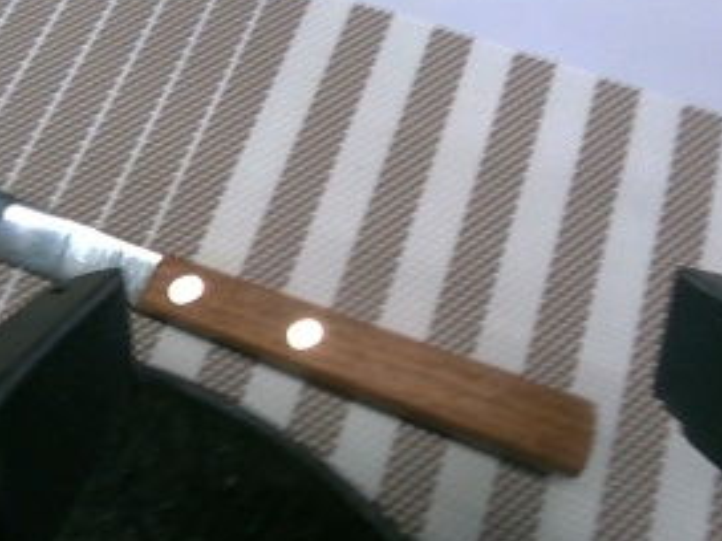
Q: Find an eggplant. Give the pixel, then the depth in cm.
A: I can't spot any eggplant.
Q: Is it the case that the two-rivet brown wooden handle at <370, 369> lies farther from the camera than the point at <633, 51>? Reply YES or NO.
A: NO.
Q: Find the distance between the point at <436, 67> and the camera. (in cm)
A: 15.0 cm.
Q: Where in the image can you see a round black dish?
A: <176, 497>
